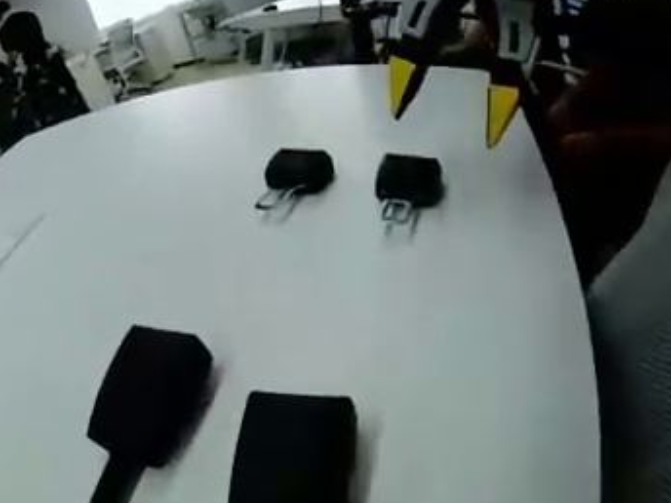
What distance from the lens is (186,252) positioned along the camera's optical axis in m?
0.307

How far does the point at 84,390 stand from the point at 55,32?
187.08 inches

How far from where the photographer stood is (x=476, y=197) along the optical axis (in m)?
0.319

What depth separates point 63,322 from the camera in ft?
0.877

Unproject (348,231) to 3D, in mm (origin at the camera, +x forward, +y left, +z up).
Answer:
(301, -9, 15)

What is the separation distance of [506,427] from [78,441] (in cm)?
23.7

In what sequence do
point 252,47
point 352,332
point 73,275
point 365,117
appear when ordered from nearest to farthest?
point 352,332, point 73,275, point 365,117, point 252,47

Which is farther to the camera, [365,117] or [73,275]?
[365,117]

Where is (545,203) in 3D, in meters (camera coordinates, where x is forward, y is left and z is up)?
(0.310, -0.172, 0.047)

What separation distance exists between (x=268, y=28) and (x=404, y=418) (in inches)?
82.96

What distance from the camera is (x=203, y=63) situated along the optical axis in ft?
12.801

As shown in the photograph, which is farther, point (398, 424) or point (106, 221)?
point (106, 221)

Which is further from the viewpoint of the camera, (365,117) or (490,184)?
(365,117)

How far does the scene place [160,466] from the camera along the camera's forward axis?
17.2cm

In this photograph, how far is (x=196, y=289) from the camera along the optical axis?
0.274 metres

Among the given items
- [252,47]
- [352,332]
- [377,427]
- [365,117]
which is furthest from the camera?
[252,47]

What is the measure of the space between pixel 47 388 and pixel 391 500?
0.232 metres

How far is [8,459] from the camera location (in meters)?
0.178

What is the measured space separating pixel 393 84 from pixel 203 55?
14.234ft

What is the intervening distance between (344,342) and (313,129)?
289 mm

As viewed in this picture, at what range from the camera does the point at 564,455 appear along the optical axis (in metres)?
0.163

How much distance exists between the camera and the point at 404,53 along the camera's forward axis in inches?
11.23

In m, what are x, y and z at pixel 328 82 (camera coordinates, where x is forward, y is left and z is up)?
(0.575, 0.002, 0.249)
